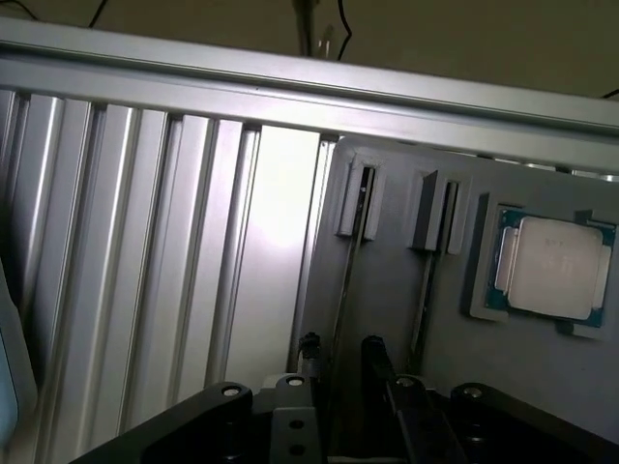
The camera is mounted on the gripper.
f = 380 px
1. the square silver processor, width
Maybe 4.8 cm.
